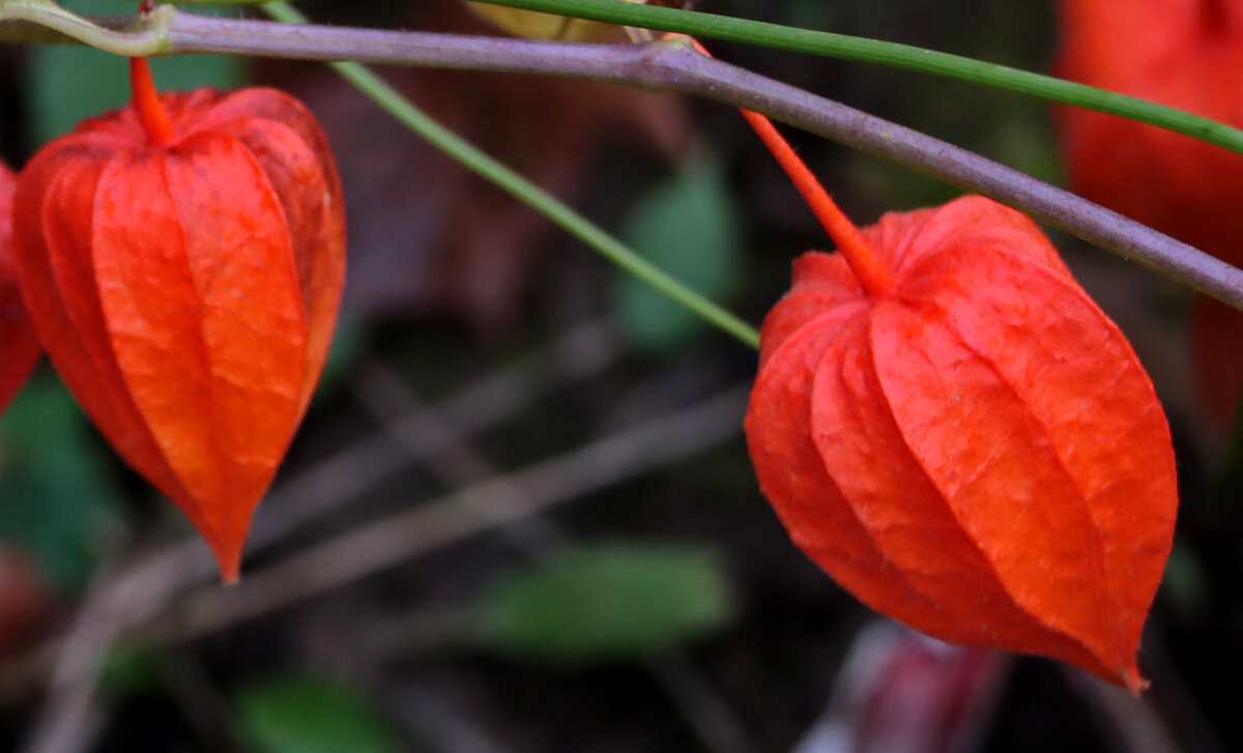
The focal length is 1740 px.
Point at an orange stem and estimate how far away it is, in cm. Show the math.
Position in the image: (819, 203)
Opposite edges: (670, 33), (887, 292)
Apparent span = sqrt((887 - 670)^2 + (292 - 33)^2) = 338 px
Physical span ≈ 3.3 cm
Depth = focal length * physical span / apparent span = 1740 * 3.3 / 338 = 17.0 cm
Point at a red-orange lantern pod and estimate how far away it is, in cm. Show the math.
Position in the image: (191, 287)
Opposite edges: (142, 60), (228, 578)
Apparent span = sqrt((228 - 142)^2 + (578 - 60)^2) = 525 px
Physical span ≈ 5.3 cm
Depth = focal length * physical span / apparent span = 1740 * 5.3 / 525 = 17.6 cm
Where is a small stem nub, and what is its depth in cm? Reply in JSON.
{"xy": [148, 102], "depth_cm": 17.8}
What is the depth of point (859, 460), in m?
0.168
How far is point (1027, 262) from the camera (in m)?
0.166
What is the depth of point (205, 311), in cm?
17.4
